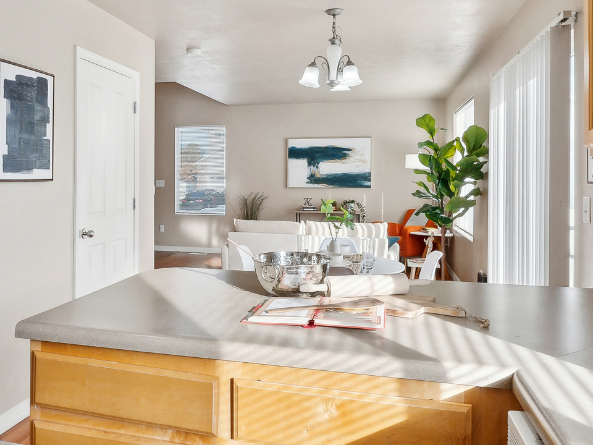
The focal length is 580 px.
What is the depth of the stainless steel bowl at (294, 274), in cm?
173.0
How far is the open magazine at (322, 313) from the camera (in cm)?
151.0
